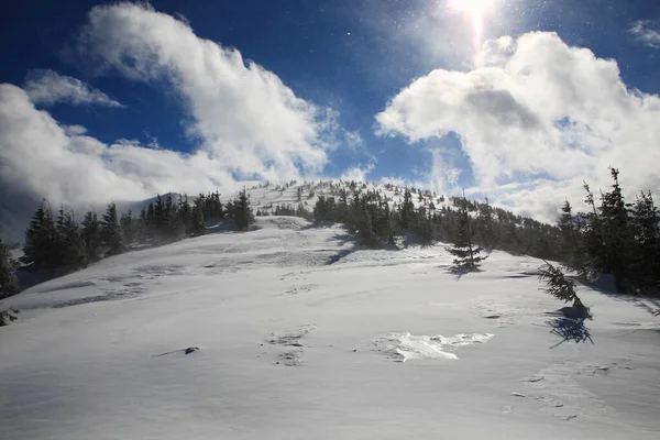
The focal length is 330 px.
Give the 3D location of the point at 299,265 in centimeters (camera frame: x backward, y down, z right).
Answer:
(-4253, 593, -393)

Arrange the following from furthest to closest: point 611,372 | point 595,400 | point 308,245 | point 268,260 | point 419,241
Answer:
point 419,241, point 308,245, point 268,260, point 611,372, point 595,400

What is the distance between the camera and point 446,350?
418 inches

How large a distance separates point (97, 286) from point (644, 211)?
56.0 meters

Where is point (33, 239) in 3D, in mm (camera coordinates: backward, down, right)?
(-49656, 2918, -44939)

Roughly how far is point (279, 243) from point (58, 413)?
48.3 metres

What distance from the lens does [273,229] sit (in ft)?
237

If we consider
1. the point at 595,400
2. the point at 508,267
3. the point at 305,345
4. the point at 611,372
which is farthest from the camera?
the point at 508,267

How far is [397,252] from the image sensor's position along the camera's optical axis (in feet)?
168

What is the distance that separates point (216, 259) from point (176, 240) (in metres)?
33.6

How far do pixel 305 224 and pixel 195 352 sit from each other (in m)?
66.2

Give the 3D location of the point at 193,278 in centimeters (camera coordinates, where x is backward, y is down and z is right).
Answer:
(-3394, 610, -1419)

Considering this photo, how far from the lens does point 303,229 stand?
72562 millimetres

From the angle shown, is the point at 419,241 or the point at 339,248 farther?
the point at 419,241

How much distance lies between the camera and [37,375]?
10031 millimetres

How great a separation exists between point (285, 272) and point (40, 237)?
134ft

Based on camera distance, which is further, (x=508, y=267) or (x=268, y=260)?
(x=268, y=260)

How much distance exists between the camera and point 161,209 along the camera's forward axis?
79.3 meters

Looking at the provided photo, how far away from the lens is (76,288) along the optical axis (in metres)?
30.8

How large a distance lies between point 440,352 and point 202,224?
69.5 meters

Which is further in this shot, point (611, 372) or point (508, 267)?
point (508, 267)

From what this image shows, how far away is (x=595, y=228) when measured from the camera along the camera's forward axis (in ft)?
86.0

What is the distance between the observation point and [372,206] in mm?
65000
